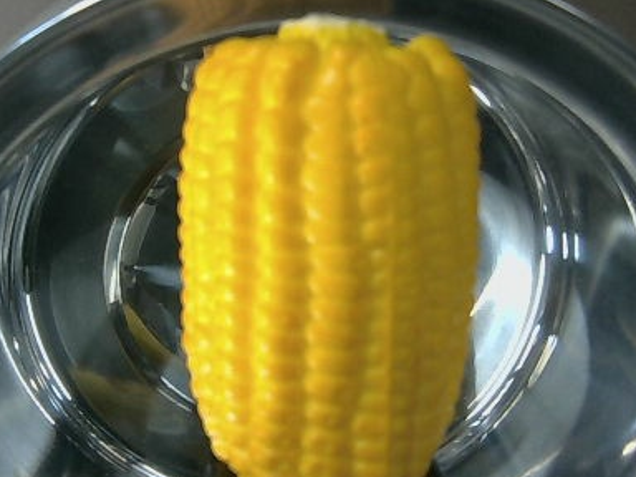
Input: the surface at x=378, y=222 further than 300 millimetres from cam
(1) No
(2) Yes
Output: 1
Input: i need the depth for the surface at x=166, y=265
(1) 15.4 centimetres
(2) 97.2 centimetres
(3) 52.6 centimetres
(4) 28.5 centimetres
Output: 4
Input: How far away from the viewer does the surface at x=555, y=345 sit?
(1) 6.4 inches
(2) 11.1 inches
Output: 2
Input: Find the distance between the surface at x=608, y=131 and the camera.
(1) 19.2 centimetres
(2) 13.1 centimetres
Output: 1
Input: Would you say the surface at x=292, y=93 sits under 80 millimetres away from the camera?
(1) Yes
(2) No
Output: 2
